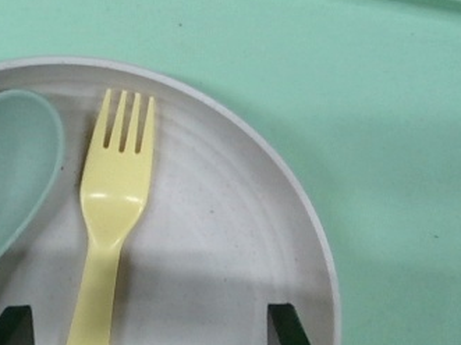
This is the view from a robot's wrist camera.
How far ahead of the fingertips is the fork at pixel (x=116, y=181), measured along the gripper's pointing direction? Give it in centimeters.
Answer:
4.0 cm.
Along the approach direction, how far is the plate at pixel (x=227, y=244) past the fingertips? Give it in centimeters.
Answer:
5.1 cm.
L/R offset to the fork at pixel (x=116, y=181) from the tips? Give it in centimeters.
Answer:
1.4 cm left.
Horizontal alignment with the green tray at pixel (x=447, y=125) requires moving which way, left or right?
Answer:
Right.
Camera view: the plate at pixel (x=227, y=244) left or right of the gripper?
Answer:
Right.
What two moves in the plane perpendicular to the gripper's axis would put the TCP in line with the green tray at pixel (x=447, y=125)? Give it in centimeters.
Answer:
11.9 cm right, 5.4 cm up.
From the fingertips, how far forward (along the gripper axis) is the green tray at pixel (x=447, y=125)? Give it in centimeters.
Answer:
6.2 cm.
